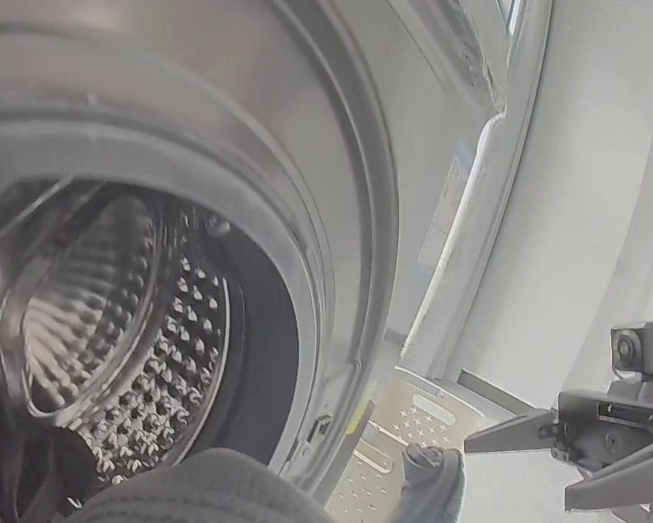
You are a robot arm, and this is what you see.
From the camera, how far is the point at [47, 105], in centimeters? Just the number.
8

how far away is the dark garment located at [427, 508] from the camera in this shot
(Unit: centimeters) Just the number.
55

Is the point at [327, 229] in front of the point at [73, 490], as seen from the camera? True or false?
true

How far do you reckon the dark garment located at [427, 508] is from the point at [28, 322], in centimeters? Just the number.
60

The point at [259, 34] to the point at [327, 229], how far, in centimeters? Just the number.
10

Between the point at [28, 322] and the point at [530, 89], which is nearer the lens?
point at [28, 322]

